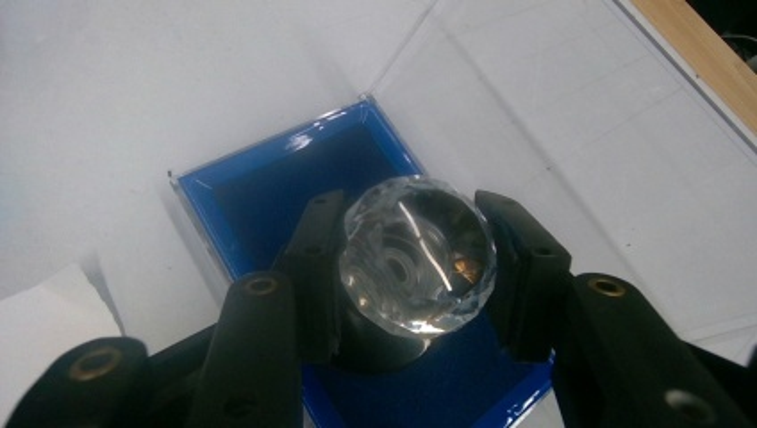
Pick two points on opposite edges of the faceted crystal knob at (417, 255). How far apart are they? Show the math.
Actual size ≈ 3.7 cm
Edge pixels: (417, 177), (417, 337)
Apparent size = 337 − 177 = 160 px
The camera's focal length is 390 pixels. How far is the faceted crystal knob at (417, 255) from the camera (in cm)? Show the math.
Depth = focal length × actual size / apparent size = 390 × 3.7 / 160 = 9.0 cm
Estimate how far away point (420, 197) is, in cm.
9.3
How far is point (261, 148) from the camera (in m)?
0.147
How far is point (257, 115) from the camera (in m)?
0.169
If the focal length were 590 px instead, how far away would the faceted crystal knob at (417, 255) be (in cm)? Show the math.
Depth = focal length × actual size / apparent size = 590 × 3.7 / 160 = 13.6 cm
